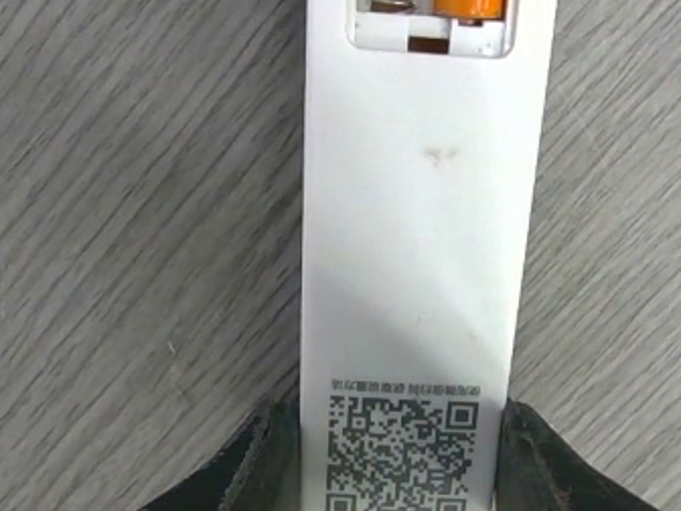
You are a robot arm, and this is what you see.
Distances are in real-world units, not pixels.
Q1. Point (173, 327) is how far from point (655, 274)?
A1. roughly 91 mm

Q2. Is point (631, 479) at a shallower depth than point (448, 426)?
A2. no

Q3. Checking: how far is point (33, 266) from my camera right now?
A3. roughly 147 mm

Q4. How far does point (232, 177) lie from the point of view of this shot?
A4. roughly 142 mm

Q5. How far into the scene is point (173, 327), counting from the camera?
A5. roughly 150 mm

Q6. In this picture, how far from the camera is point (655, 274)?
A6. roughly 145 mm

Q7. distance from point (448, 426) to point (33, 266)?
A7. roughly 79 mm

